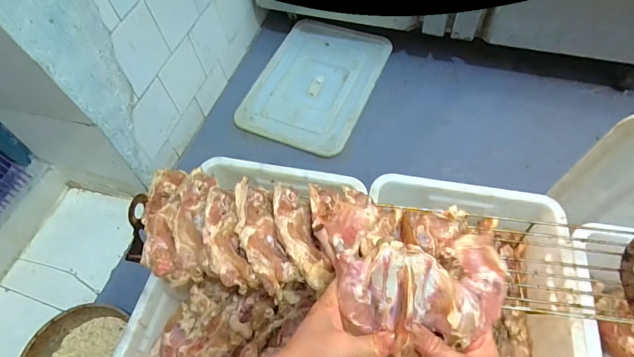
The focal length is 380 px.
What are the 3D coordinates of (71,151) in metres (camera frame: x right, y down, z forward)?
(-0.637, -0.070, 0.984)

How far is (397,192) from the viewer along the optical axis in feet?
2.30

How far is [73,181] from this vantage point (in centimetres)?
101.9

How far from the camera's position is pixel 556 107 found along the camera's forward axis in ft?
3.42

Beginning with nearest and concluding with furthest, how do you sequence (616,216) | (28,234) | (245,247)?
(245,247) → (616,216) → (28,234)

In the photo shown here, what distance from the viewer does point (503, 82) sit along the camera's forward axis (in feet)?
3.62

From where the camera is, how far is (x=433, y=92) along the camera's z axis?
1.09m

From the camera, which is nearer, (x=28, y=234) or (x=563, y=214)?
(x=563, y=214)

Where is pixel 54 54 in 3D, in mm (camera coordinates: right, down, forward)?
(-440, -209, 637)

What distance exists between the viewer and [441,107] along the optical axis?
1064 mm

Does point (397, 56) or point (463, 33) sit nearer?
point (463, 33)

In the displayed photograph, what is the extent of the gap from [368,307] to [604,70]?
3.503ft

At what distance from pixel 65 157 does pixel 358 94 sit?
31.74 inches

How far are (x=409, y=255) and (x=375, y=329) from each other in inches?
3.29

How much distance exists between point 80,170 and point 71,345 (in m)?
0.44

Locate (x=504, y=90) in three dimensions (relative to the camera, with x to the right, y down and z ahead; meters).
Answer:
(0.537, -0.252, 1.088)

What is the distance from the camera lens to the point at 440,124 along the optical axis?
3.398ft

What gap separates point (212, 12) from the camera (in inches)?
39.86

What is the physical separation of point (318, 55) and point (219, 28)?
30.6cm

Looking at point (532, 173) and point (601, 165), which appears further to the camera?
point (532, 173)

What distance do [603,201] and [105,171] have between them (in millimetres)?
1100

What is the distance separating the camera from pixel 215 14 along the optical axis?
3.361 feet

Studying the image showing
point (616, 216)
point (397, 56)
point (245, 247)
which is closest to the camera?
point (245, 247)
